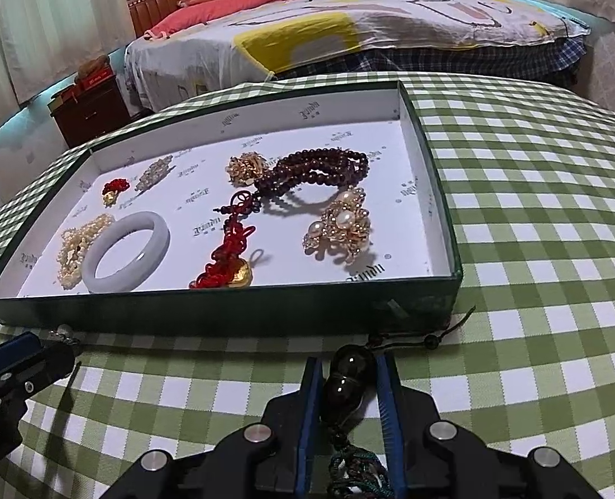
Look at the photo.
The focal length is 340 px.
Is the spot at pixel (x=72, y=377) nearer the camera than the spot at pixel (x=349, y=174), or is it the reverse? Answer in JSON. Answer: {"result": "spot at pixel (x=72, y=377)"}
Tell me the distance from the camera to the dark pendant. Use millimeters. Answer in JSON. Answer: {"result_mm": 111}
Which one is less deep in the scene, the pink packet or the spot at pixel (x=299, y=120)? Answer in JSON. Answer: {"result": null}
